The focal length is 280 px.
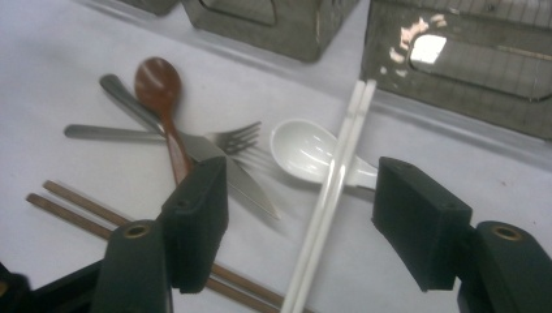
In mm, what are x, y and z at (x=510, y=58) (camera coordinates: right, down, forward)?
(133, -56, 159)

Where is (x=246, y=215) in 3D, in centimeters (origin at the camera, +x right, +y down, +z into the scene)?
(-2.0, 4.1, 19.8)

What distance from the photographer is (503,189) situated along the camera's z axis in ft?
0.599

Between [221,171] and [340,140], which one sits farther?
[340,140]

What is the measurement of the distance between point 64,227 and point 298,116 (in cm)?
19.9

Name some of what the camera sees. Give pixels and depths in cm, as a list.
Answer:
- white spoon (306, 153): 19.8 cm
- fork (162, 137): 23.4 cm

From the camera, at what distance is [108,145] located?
0.244m

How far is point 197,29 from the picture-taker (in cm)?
30.3

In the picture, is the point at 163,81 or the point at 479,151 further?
the point at 163,81

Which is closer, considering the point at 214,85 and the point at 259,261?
the point at 259,261

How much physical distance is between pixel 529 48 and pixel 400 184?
5.34 inches

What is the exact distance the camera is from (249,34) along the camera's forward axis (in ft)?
0.868

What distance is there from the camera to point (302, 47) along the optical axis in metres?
0.241

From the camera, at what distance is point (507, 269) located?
0.176ft

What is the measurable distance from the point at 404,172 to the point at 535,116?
0.524ft

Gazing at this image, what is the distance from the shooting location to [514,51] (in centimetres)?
15.6

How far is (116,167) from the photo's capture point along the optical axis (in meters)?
0.232

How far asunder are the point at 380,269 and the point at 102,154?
0.768 feet
